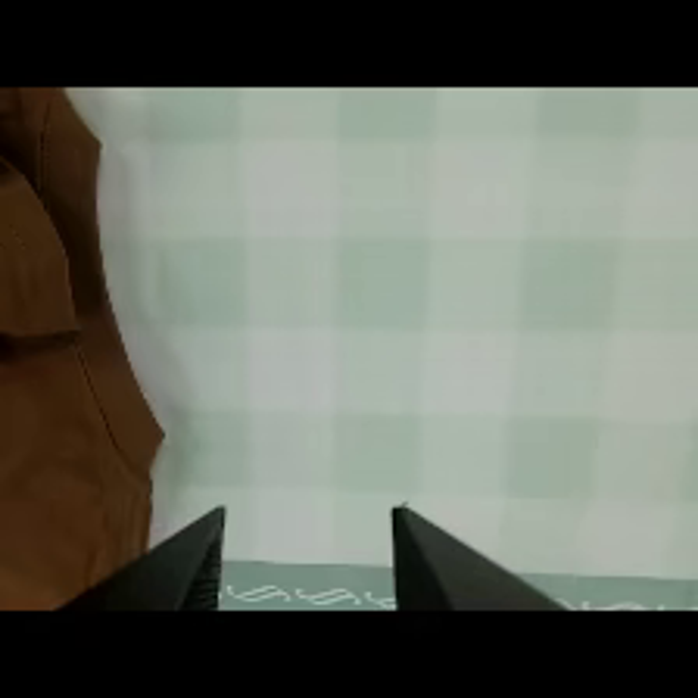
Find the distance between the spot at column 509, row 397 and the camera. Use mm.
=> 334 millimeters.
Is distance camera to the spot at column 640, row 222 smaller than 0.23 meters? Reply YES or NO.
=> NO.
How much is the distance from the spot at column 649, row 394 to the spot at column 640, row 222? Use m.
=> 0.078 meters.
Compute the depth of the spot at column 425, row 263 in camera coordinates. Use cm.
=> 32.3 centimeters.
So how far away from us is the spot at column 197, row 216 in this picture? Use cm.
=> 32.2 centimeters.
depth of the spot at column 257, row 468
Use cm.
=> 35.0 centimeters.
